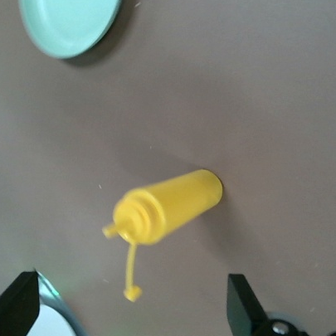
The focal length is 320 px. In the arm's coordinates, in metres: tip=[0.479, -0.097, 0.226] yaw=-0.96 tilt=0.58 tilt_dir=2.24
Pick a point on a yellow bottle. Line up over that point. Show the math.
Yellow bottle: at (168, 207)
Going straight down, the gripper lands at: (257, 191)
Gap right in the picture ≈ -0.042 m
Gap up in the picture ≈ 0.006 m, after correcting for the viewing angle (in raw pixels, the point is below the landing spot)
Picture right, in the arm's axes = (cos(yaw), sin(yaw)) = (cos(-0.96), sin(-0.96)) = (0.574, -0.819)
Picture up, in the arm's axes = (-sin(yaw), cos(yaw)) = (0.819, 0.574)
Move = gap right * picture right + gap up * picture up = -0.042 * (0.574, -0.819) + 0.006 * (0.819, 0.574) = (-0.019, 0.038) m
Target = tip + move = (0.479, -0.097) + (-0.019, 0.038) = (0.460, -0.059) m
Length of the move = sqrt((-0.019)^2 + 0.038^2) = 0.042 m
Lined up already (within 0.02 m)? 0.042 >= 0.02, so no
